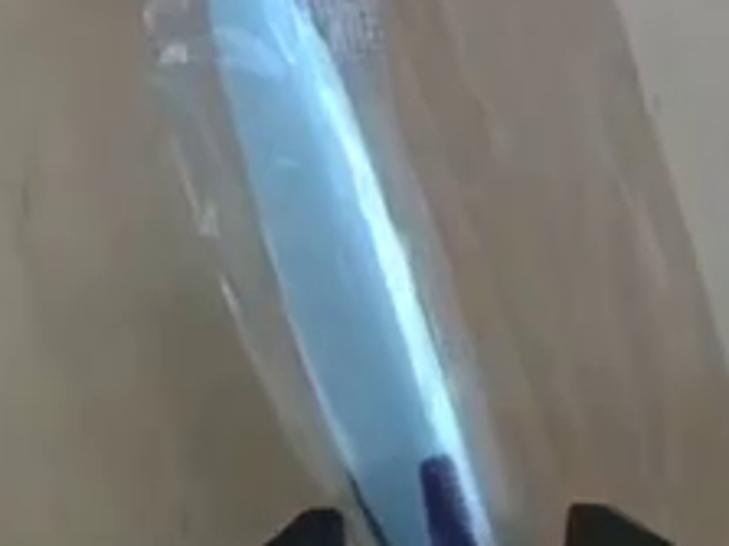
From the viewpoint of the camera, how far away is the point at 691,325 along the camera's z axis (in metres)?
0.112

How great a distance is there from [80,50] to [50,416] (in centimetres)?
3.9

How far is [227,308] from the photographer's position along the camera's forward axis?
0.371 ft

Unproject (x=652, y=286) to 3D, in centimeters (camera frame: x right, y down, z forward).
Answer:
(3.0, 0.2, 11.2)

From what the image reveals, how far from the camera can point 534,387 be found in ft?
0.368

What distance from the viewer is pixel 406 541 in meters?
0.097

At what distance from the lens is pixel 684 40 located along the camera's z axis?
0.112 metres

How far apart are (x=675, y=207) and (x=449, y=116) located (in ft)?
0.084

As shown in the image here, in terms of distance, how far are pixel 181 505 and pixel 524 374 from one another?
0.129 feet

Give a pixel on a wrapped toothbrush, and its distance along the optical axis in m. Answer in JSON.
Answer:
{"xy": [338, 390], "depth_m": 0.098}

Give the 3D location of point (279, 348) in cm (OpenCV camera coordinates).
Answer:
(-0.9, 0.8, 11.3)

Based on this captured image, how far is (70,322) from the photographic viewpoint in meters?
0.114

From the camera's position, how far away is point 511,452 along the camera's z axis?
11.2cm

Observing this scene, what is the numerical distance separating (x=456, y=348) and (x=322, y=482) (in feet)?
0.066

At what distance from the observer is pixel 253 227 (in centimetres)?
11.3
